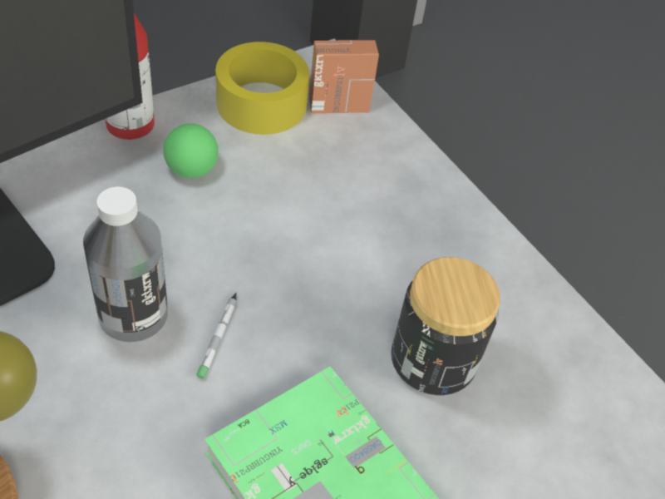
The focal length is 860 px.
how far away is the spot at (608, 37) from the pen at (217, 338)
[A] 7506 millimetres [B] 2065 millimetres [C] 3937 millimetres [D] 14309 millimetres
[B] 2065 millimetres
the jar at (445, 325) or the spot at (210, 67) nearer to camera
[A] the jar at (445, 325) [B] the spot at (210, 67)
[A] the jar at (445, 325)
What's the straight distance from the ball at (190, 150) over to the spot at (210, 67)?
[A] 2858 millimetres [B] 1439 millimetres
[B] 1439 millimetres
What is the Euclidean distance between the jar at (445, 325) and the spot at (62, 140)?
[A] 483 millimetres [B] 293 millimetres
[A] 483 millimetres
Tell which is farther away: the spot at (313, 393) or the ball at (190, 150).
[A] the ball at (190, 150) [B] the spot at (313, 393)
[A] the ball at (190, 150)
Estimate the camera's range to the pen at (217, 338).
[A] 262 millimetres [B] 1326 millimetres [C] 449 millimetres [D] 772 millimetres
[D] 772 millimetres
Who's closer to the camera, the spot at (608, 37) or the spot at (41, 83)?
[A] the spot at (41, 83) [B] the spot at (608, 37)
[A] the spot at (41, 83)
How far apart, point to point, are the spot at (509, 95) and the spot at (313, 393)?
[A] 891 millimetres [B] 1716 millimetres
[B] 1716 millimetres
